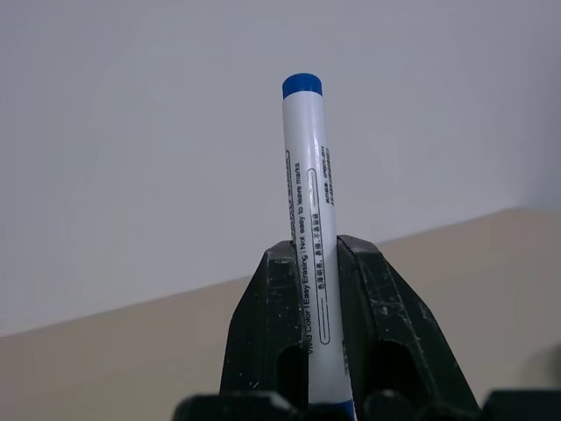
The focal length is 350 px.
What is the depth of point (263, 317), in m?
0.064
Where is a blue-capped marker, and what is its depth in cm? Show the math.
Position in the image: (308, 219)
Opposite edges: (299, 74), (330, 404)
Span in the image = √((330 - 299)² + (404 - 74)²) = 331 px
Actual span ≈ 8.8 cm
Depth = focal length · actual span / span in the image = 350 · 8.8 / 331 = 9.3 cm
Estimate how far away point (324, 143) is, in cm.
9.8
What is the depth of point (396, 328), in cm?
6.1
